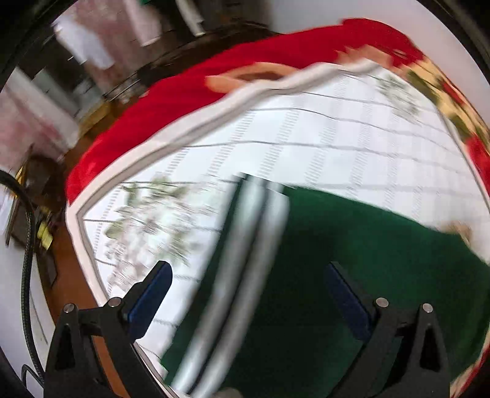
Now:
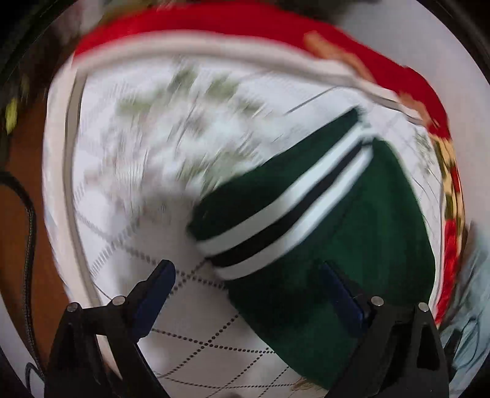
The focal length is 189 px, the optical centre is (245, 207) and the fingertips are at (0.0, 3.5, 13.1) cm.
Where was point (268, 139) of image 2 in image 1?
[201, 209]
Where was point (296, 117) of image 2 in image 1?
[224, 172]
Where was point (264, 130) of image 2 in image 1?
[196, 203]
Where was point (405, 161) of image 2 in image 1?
[374, 124]
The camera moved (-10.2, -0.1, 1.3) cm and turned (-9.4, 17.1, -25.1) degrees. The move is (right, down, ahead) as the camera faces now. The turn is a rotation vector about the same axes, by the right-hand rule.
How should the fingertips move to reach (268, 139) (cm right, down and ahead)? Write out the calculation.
In image 1: (201, 209)
Lens distortion: small
Without the rotation = (201, 209) rotated by (9.4, -17.1, 25.1) degrees = (146, 142)
Disparity in x = 146 − 268 = -122 px
Pixels from centre = 146 − 245 = -99 px
Depth = (focal length × move right − pixels from centre × move ahead) ÷ disparity = (189 × (-10.2) − (-99) × 1.3) ÷ (-122) = (-1927.8 − (-128.7)) ÷ (-122) = -1799.1 ÷ (-122) = 14.7 cm
Right of the camera ≈ 1.9 cm
Down from the camera ≈ -5.6 cm
Offset = (right, down, depth) − fingertips = (1.9, -5.6, 14.7) − (0.0, 3.5, 13.1) = (1.9, -9.1, 1.6) cm
Would the fingertips close on that exact spot? no
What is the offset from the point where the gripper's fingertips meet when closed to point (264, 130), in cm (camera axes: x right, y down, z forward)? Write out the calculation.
In image 1: (196, 203)
Lens distortion: small
Without the rotation = (196, 203) rotated by (9.4, -17.1, 25.1) degrees = (143, 132)
Disparity in x = 143 − 264 = -121 px
Pixels from centre = 143 − 245 = -102 px
Depth = (focal length × move right − pixels from centre × move ahead) ÷ disparity = (189 × (-10.2) − (-102) × 1.3) ÷ (-121) = (-1927.8 − (-132.6)) ÷ (-121) = -1795.2 ÷ (-121) = 14.8 cm
Right of the camera ≈ 1.6 cm
Down from the camera ≈ -6.5 cm
Offset = (right, down, depth) − fingertips = (1.6, -6.5, 14.8) − (0.0, 3.5, 13.1) = (1.6, -10.0, 1.7) cm
Would the fingertips close on that exact spot? no
